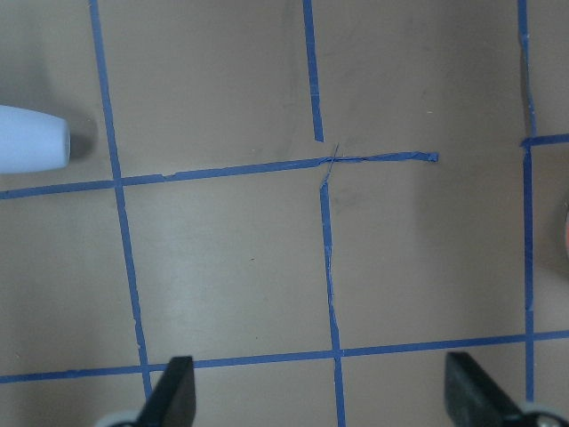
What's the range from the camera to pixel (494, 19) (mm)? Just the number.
454
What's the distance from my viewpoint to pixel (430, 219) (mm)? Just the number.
486
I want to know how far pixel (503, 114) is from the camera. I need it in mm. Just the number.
468
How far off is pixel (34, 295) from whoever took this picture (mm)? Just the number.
511
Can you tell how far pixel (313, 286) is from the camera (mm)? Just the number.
501
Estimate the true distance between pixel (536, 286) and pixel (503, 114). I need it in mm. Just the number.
210
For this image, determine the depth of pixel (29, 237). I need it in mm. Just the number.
501
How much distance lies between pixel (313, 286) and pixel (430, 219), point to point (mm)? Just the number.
160
